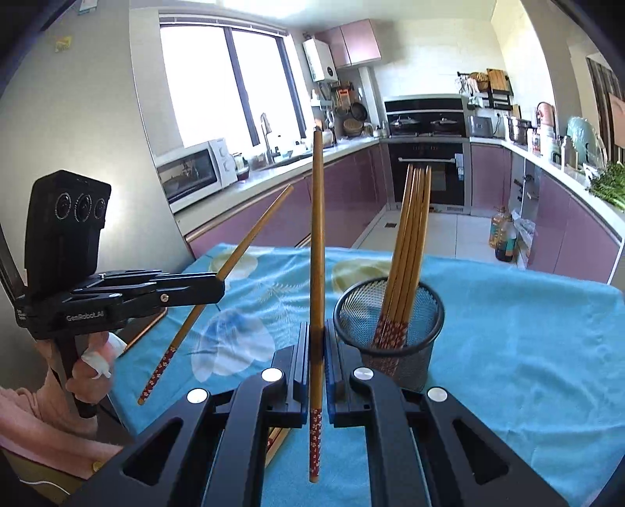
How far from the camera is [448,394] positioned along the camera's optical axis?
0.209 ft

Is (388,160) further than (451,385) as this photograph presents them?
Yes

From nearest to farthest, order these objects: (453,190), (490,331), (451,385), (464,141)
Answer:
(451,385) < (490,331) < (464,141) < (453,190)

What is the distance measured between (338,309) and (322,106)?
2.53 meters

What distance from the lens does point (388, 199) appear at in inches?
95.41

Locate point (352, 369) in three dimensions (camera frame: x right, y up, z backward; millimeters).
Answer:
(15, -38, -86)

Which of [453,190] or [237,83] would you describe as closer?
[237,83]

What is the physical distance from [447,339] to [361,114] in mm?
2925

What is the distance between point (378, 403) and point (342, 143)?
2.34 meters

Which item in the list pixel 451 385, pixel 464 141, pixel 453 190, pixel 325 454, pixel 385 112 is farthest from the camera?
pixel 385 112

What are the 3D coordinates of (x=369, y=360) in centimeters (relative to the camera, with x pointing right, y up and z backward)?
(4.0, -6.5, -16.1)

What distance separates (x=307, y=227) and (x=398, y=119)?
1.81 m

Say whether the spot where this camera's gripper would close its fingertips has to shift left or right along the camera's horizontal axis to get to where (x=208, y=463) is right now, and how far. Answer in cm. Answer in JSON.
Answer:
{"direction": "left", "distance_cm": 3.5}

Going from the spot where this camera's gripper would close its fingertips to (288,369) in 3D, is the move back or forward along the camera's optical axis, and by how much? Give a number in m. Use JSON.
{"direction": "back", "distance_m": 0.043}

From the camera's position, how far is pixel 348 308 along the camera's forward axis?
0.682 feet

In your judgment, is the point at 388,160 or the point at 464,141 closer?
the point at 464,141

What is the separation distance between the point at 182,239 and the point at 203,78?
1.47m

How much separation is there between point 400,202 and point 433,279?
2302mm

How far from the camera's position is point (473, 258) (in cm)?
148.9

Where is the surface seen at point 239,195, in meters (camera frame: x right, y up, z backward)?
(-0.290, 0.286, -0.863)

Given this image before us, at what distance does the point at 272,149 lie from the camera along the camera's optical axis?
163.5 centimetres

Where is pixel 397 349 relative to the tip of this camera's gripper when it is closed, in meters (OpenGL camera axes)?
(0.054, -0.016, -0.019)

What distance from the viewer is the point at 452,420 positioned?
2.07 inches

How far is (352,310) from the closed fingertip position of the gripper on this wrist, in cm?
9.0

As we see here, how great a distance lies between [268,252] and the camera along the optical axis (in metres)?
0.50

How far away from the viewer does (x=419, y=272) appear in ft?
0.63

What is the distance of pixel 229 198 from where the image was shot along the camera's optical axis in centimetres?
82.3
